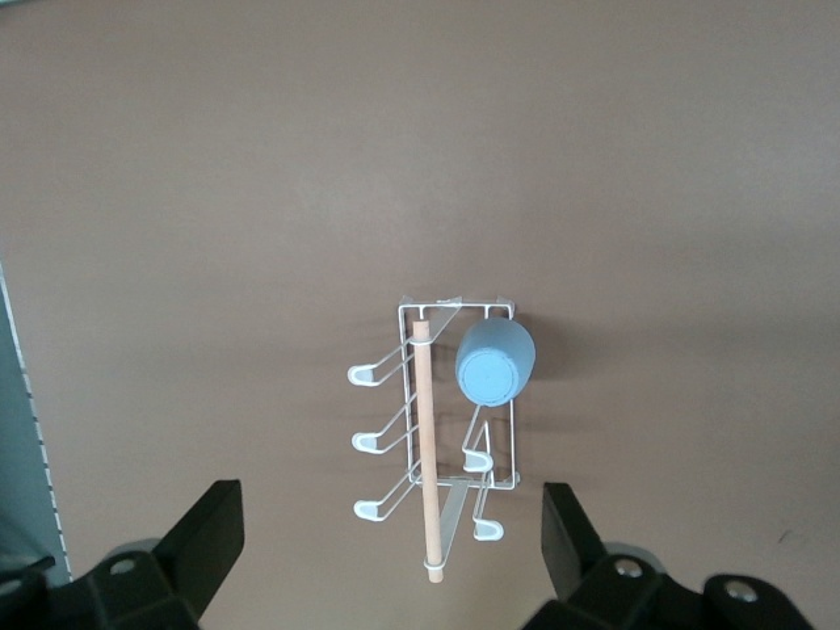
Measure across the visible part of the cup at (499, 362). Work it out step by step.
Actual size ≈ 7.0 cm
Opposite edges: (457, 352), (532, 371)
Size in pixels = √((532 - 457)² + (371 - 352)²) = 77 px
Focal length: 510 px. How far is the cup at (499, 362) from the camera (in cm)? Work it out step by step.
Depth = focal length × actual size / size in pixels = 510 × 7.0 / 77 = 46.4 cm
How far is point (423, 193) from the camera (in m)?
0.581
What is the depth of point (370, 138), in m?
0.583
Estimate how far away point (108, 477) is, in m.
0.777
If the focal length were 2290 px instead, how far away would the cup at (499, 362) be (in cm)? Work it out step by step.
Depth = focal length × actual size / size in pixels = 2290 × 7.0 / 77 = 208.2 cm
